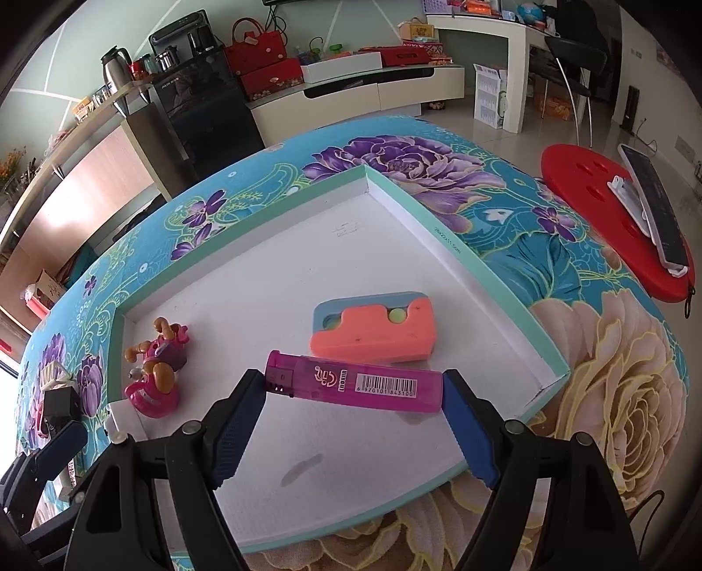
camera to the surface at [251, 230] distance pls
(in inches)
8.8 in
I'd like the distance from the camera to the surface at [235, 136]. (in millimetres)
963 mm
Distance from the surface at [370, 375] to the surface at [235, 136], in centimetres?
125.9 cm
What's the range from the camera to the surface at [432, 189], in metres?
0.232 m
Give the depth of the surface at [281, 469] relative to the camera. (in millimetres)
131 mm
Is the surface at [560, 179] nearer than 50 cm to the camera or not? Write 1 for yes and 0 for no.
1
